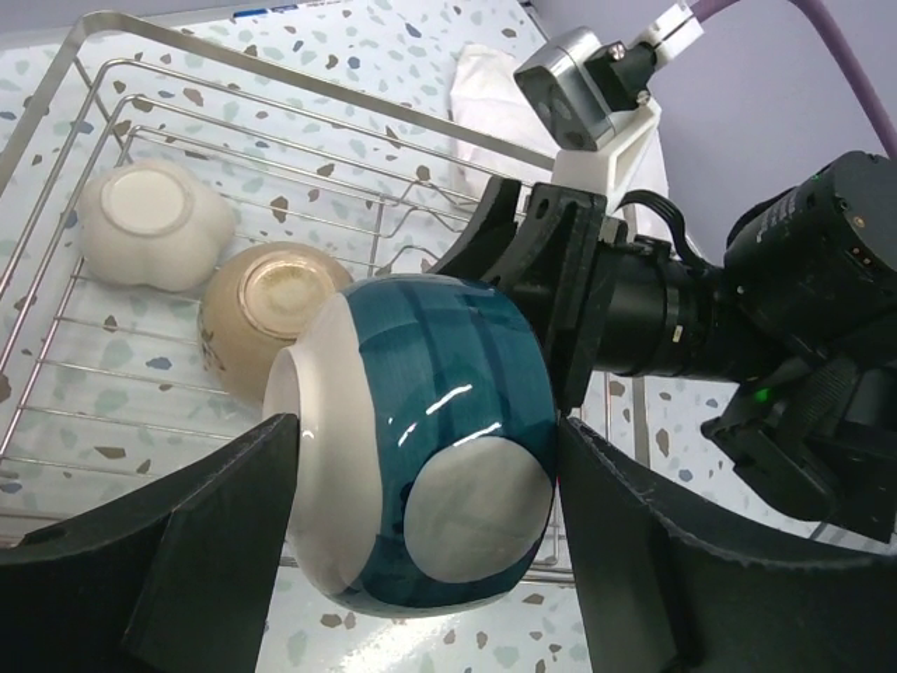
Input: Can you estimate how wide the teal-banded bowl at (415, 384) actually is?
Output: 6.5 cm
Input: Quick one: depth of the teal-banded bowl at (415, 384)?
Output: 13.0 cm
